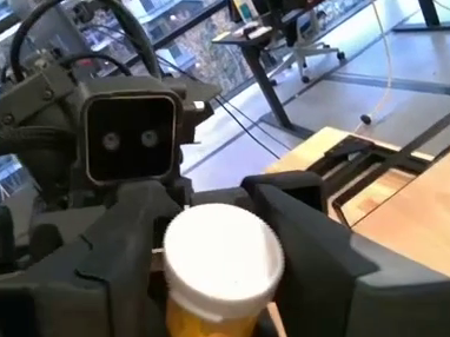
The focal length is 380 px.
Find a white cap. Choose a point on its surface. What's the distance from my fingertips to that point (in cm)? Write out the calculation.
Where the fingertips would meet: at (210, 199), depth ≈ 10.9 cm
White cap: at (224, 252), depth ≈ 8.1 cm
Ahead = object depth - fingertip depth = 8.1 - 10.9 = -2.8 cm
Right of the fingertips ≈ 0.0 cm
Down from the fingertips ≈ 0.6 cm
Total distance = √(ahead² + right² + down²) = √((-2.8)² + 0.0² + 0.6²) = 2.9 cm
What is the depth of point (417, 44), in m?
2.710
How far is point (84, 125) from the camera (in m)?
0.155
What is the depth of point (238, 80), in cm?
380.1
